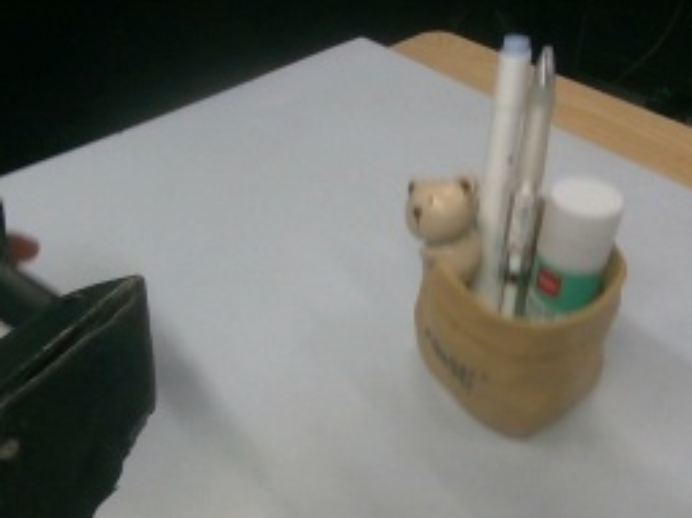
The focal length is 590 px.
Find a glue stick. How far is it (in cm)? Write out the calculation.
Position in the image: (584, 203)
Edges: (538, 241), (607, 258)
Span in the image = sqrt((607 - 538)**2 + (258 - 241)**2) = 71 px
Physical span ~ 2.4 cm
Depth = focal length * physical span / span in the image = 590 * 2.4 / 71 = 19.9 cm
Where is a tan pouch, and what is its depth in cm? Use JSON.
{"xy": [516, 369], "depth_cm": 22.2}
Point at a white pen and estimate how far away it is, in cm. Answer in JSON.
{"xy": [513, 77], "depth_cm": 23.0}
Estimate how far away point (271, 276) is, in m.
0.345
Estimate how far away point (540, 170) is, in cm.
23.9
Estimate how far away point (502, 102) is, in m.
0.233
